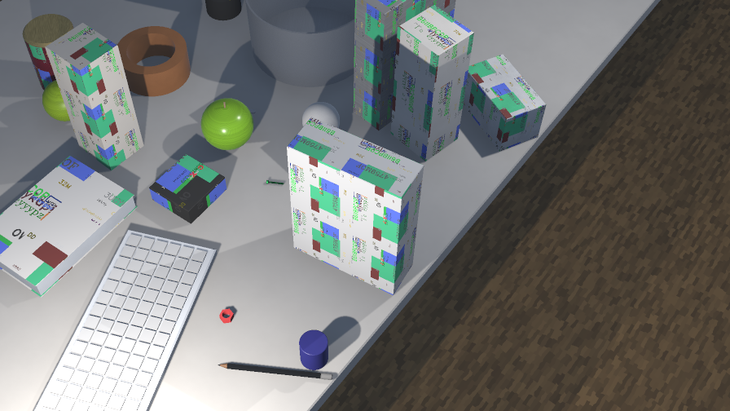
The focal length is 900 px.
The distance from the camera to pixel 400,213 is 3 feet.
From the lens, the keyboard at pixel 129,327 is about 4 feet away.
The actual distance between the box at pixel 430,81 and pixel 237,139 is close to 1 foot.
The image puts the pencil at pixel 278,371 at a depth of 4 feet.
